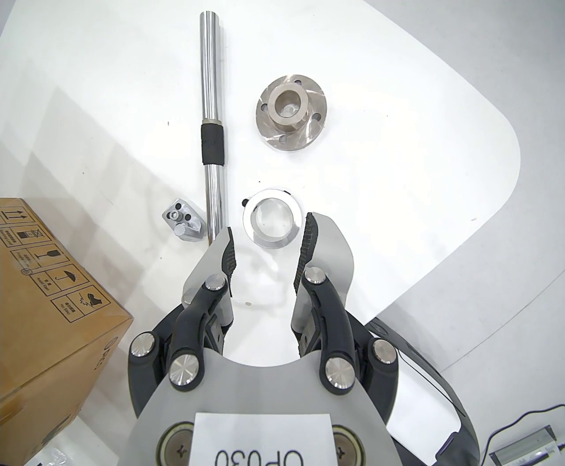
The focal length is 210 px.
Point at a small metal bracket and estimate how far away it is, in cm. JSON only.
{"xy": [183, 219], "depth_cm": 19.3}
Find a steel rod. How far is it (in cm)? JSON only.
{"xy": [211, 132], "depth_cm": 17.0}
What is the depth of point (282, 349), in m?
0.199
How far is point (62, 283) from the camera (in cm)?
21.0
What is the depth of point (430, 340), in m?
0.756
